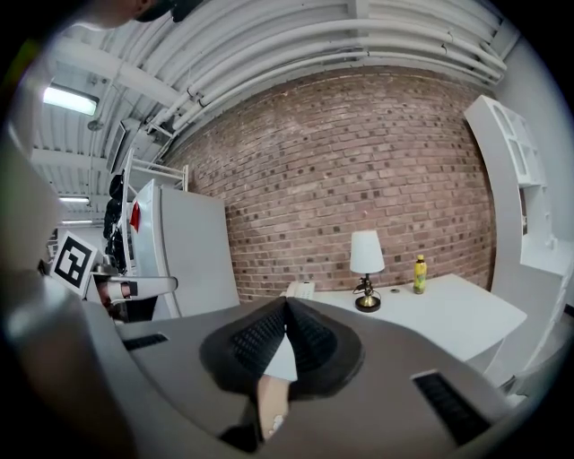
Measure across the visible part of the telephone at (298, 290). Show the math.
Physical span: about 16.1 cm
Opposite edges: (287, 290), (313, 290)
Span in the image = 313 - 287 = 26 px
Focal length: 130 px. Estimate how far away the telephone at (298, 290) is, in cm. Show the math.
Depth = focal length * physical span / span in the image = 130 * 16.1 / 26 = 80.5 cm
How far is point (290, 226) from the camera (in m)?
0.909
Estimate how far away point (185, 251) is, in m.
0.640
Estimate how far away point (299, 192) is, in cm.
88.2
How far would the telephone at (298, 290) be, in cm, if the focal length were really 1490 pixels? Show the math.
Depth = focal length * physical span / span in the image = 1490 * 16.1 / 26 = 922.7 cm
